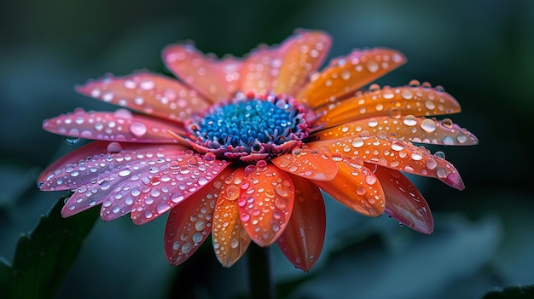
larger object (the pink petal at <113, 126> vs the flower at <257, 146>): the flower
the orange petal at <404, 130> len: 0.024 m
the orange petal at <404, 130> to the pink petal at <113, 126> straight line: 0.048 m
